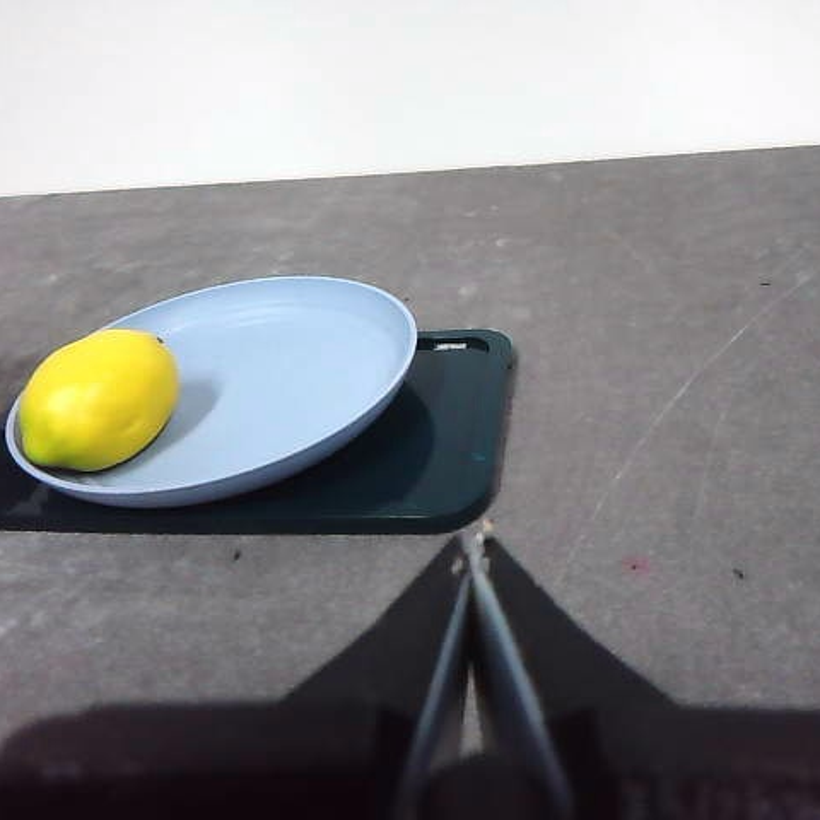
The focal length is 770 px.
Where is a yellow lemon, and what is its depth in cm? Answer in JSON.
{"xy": [96, 402], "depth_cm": 33.7}
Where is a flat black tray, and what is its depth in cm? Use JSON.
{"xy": [443, 445], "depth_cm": 35.8}
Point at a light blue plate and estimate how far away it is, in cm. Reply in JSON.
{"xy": [296, 366], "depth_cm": 42.1}
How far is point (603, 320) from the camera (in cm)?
45.6
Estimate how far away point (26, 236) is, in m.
0.69
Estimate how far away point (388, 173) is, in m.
0.75
